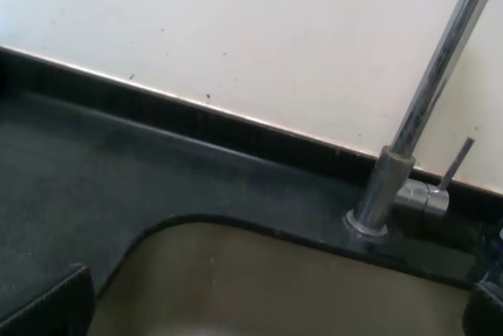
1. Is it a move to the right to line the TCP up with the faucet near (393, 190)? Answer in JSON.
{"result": true}
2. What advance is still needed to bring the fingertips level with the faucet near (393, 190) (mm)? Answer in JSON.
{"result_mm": 291}
